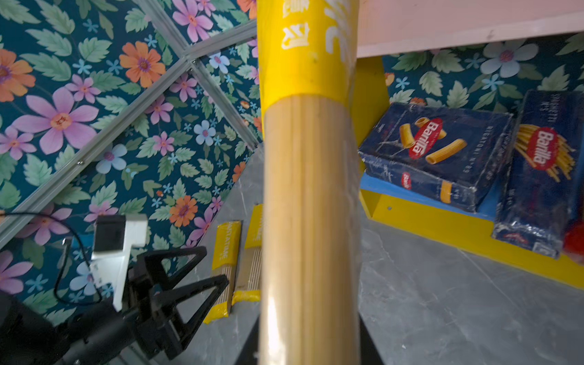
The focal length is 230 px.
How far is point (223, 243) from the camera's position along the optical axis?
716 mm

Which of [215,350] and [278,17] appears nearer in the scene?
[278,17]

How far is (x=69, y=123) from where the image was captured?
1.966 ft

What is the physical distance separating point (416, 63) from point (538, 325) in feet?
1.677

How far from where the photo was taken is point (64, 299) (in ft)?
2.079

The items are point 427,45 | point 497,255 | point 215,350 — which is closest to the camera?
point 427,45

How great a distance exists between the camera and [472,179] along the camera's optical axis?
29.6cm

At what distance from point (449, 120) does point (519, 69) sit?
250 mm

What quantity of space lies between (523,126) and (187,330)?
533 mm

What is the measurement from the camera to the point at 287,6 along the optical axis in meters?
0.077

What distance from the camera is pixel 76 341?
0.836 ft

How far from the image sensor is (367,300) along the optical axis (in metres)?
0.472

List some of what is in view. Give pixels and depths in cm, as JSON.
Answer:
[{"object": "narrow dark blue Barilla carton", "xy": [540, 175], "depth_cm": 28.0}]

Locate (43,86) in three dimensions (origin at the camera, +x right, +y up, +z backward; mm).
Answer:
(-563, 206, -561)

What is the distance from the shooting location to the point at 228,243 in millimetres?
709

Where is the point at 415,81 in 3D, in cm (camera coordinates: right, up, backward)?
(30.8, 23.7, -54.9)

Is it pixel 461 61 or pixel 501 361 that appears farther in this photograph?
pixel 461 61

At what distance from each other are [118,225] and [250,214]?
52.8 cm
